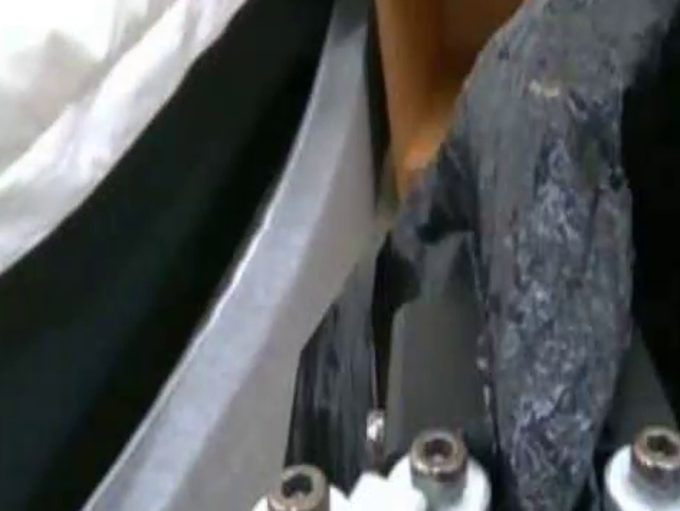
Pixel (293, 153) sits 69.6 cm from the camera.
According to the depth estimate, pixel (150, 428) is 48.6 cm from the camera.
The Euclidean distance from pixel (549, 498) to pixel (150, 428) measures 42.5 cm.
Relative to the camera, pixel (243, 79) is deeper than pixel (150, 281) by 13.7 cm.
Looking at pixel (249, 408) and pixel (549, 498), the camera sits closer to pixel (549, 498).
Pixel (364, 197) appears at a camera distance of 82.1 cm.
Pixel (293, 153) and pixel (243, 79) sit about 8.5 cm from each other.
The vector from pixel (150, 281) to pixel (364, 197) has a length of 36.6 cm.
